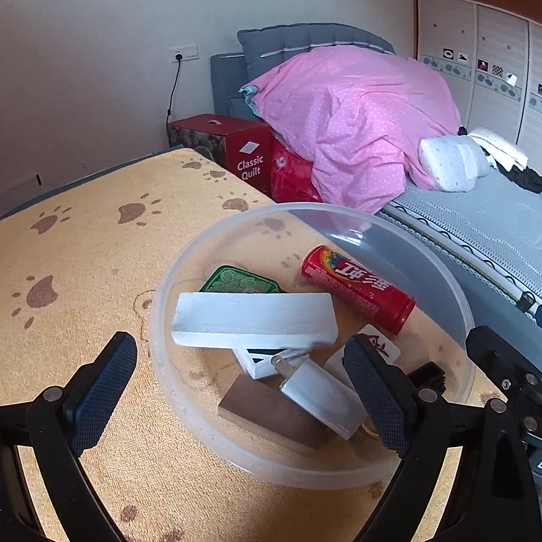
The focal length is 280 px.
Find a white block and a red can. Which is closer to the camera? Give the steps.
White block: pixel (227, 321), depth ≈ 15.1 cm
Red can: pixel (388, 306), depth ≈ 17.2 cm
Compare the depths: 15.1 < 17.2
Closer: white block
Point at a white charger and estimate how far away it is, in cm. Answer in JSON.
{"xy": [308, 385], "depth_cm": 12.3}
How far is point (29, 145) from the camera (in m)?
1.073
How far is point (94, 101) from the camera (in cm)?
116.3
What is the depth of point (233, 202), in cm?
32.8
